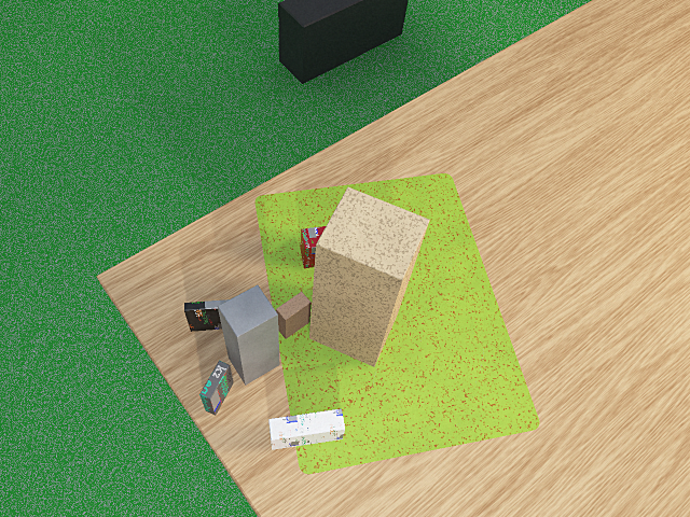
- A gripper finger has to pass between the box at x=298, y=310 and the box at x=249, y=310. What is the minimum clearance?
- 2.4 centimeters
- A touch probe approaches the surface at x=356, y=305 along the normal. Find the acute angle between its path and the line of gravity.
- 90 deg
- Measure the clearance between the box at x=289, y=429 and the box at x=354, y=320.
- 8.4 centimeters
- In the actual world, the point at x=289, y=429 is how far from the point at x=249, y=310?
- 15.7 centimeters
